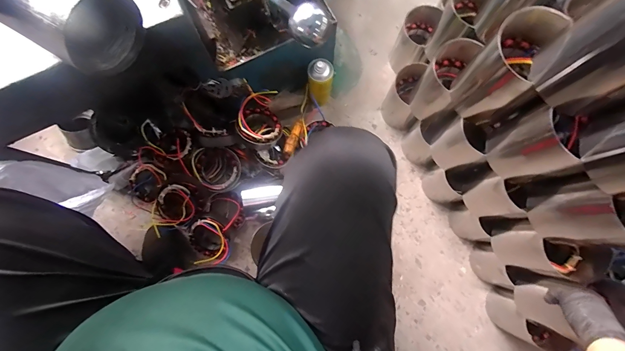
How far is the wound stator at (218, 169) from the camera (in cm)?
81.9
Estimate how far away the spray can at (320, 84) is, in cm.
83.7
